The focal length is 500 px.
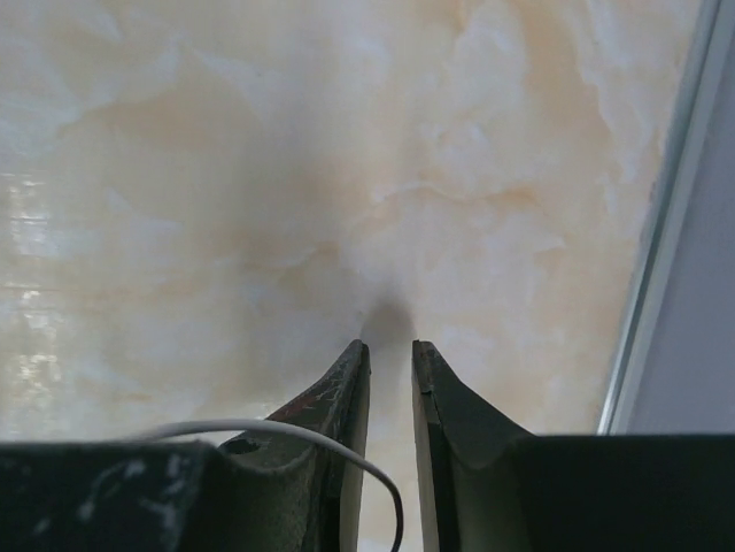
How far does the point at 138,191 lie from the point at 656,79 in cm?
16.5

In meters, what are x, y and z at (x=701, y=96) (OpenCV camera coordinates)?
(0.124, -0.067, 0.174)

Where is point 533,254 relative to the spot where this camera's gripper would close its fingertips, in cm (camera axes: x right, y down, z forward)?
(4.9, -2.9, 1.6)

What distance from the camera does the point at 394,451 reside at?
0.551 feet

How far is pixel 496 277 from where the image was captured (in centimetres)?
16.3

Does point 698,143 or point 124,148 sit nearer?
point 124,148

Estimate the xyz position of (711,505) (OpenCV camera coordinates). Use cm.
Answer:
(2.2, 1.5, 3.0)

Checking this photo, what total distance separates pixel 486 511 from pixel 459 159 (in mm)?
119

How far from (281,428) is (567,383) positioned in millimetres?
138

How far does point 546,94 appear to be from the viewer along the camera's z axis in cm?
15.1

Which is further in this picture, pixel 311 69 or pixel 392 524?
pixel 392 524

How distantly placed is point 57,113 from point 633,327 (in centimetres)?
19.9

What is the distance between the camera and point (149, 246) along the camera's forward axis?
0.128 meters

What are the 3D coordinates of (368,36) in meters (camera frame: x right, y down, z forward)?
(0.000, -0.063, 0.131)

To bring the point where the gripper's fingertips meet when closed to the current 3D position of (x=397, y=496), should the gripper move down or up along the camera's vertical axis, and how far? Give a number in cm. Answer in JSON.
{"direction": "down", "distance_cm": 5.4}

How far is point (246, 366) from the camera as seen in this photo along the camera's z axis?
0.473 ft

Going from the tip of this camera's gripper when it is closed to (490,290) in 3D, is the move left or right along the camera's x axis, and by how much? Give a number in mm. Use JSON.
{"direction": "right", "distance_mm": 34}

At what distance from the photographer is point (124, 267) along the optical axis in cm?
12.8

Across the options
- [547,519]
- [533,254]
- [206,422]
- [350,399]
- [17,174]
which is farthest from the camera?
[533,254]

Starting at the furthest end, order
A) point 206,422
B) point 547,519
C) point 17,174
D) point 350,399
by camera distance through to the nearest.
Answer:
point 206,422, point 17,174, point 350,399, point 547,519

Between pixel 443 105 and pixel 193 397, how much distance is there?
10.9cm

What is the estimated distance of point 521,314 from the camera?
16.9cm

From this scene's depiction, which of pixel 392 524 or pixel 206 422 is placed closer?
pixel 206 422

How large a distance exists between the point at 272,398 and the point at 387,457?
47 millimetres

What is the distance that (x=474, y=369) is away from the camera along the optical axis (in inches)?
6.68

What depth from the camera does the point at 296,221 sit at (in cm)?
13.8

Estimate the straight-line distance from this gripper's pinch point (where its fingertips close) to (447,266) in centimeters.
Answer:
3.1
